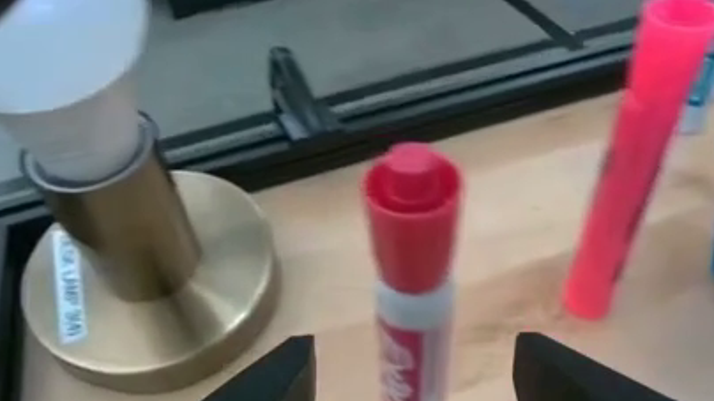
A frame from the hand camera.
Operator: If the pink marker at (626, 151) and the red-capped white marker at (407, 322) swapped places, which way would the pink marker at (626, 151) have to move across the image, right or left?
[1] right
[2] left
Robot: 2
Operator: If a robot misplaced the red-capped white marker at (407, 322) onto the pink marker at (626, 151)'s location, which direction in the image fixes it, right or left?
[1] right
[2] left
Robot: 2
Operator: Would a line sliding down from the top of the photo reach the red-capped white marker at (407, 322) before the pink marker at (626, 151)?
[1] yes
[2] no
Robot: 2
